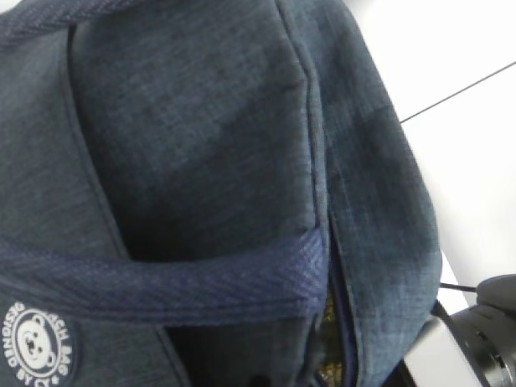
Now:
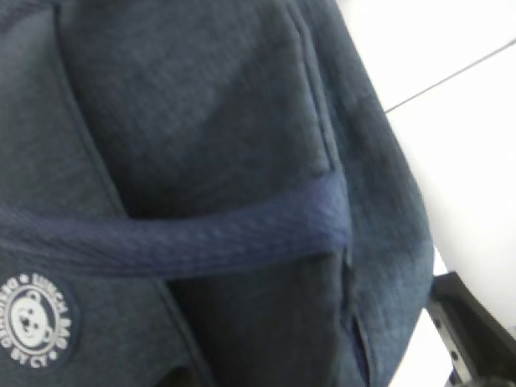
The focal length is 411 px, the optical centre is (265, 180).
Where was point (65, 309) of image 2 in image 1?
[67, 337]
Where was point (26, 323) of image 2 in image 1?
[31, 346]
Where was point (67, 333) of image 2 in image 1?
[68, 361]
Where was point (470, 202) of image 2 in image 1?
[478, 223]
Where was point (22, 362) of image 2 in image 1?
[26, 382]
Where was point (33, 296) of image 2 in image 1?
[38, 320]
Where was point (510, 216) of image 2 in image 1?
out of view
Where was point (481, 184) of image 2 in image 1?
[489, 205]
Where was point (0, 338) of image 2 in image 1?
[7, 357]
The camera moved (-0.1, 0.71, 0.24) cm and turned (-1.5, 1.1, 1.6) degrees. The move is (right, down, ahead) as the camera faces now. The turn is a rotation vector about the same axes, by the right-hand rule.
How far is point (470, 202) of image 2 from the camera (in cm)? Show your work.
Same point in image 1: (478, 223)
Lens distortion: small
Corrected for the turn = (478, 223) rotated by (1.5, -1.1, -1.6) degrees = (469, 206)
Disparity in y = 206 − 202 = 4 px, too small to triangulate
Estimated depth ≈ 72.5 cm
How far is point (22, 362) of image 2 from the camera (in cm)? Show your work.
Same point in image 1: (26, 382)
Lens distortion: small
Corrected for the turn = (26, 382) rotated by (1.5, -1.1, -1.6) degrees = (24, 378)
Disparity in y = 378 − 362 = 16 px
Pixels from centre = 378 − 180 = 198 px
Depth = (focal length × move down − pixels from centre × move ahead) / disparity = (411 × 0.71 − 198 × 0.24) / 16 = (291.81 − 47.52) / 16 = 244.29 / 16 = 15.3 cm
